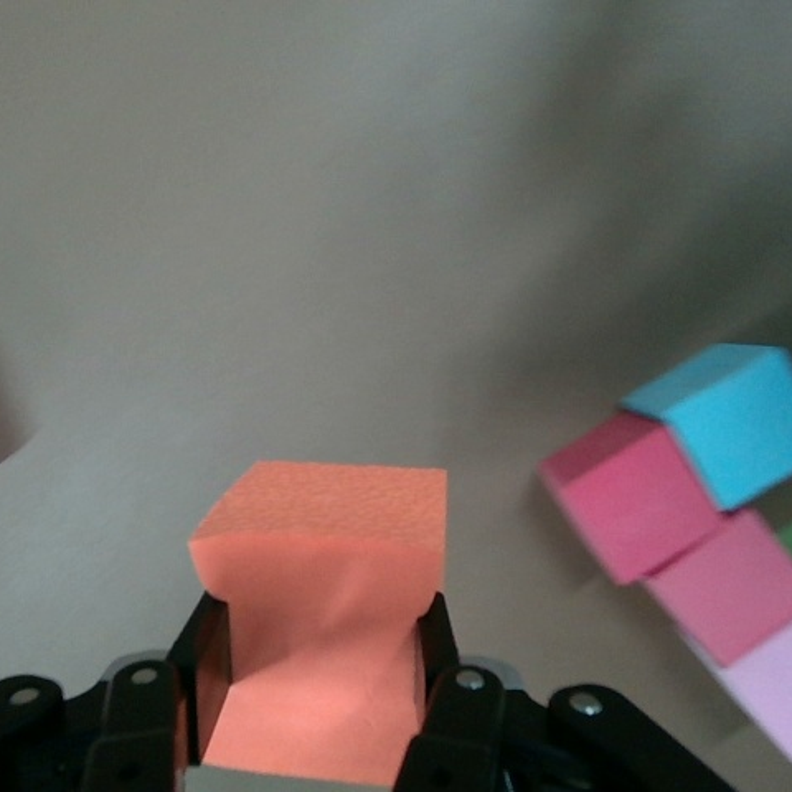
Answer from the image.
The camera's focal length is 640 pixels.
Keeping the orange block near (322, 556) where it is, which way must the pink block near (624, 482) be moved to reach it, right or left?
Left

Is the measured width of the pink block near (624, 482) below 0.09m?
Yes

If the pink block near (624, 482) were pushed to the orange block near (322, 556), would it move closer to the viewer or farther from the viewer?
Closer

